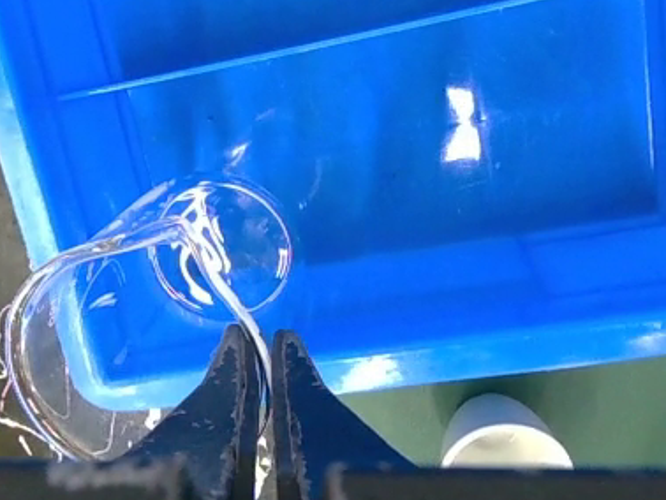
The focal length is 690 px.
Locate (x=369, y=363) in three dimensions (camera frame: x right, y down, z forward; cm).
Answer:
(0.9, 3.1, 19.0)

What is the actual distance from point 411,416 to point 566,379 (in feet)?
0.203

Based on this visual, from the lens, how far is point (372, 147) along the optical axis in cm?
25.1

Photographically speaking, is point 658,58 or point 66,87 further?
point 658,58

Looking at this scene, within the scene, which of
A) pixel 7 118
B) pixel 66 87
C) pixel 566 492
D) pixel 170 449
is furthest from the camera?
pixel 66 87

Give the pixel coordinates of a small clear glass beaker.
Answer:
[164,307]

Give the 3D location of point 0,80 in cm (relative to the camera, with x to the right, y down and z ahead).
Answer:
(-8.5, -4.3, 16.9)

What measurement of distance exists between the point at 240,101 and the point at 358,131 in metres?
0.044

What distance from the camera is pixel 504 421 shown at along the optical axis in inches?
9.63

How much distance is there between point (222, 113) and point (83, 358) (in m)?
0.105

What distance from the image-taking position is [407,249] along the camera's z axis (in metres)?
0.261

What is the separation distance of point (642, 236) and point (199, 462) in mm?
197

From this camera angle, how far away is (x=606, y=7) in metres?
0.233

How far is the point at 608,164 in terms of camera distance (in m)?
0.247

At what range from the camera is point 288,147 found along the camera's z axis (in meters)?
0.253

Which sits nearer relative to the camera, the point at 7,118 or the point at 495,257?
the point at 7,118

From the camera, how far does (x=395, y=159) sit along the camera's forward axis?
0.252 m

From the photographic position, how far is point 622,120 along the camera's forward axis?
0.796ft
